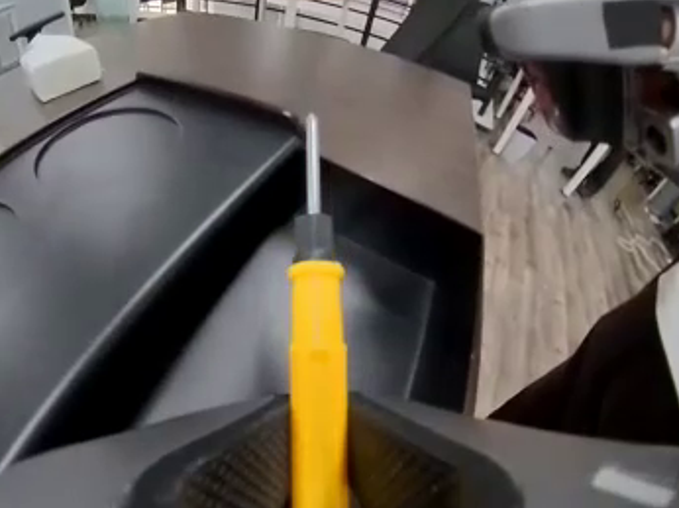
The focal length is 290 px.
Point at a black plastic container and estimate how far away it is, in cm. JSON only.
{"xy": [124, 206], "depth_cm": 11.6}
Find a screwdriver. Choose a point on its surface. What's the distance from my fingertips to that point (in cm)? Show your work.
Where the fingertips would meet: at (325, 389), depth ≈ 11.0 cm
Screwdriver: at (320, 381), depth ≈ 10.2 cm
Ahead = object depth - fingertip depth = 10.2 - 11.0 = -0.8 cm
Right of the fingertips ≈ -0.2 cm
Down from the fingertips ≈ -0.7 cm
Total distance = sqrt(ahead^2 + right^2 + down^2) = sqrt((-0.8)^2 + (-0.2)^2 + (-0.7)^2) = 1.1 cm
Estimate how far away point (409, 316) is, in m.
0.178
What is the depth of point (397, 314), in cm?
17.8
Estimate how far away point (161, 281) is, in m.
0.100
